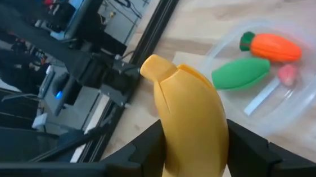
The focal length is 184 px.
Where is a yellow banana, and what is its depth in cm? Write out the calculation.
Position in the image: (192, 133)
Opposite edges: (162, 127), (224, 117)
Size in the image = √((224 - 162)² + (127 - 117)²) = 63 px
Actual size ≈ 2.8 cm
Distance from the camera = focal length · actual size / size in the image = 184 · 2.8 / 63 = 8.2 cm
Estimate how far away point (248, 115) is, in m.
0.290
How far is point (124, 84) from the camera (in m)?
0.522
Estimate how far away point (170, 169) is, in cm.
8.6
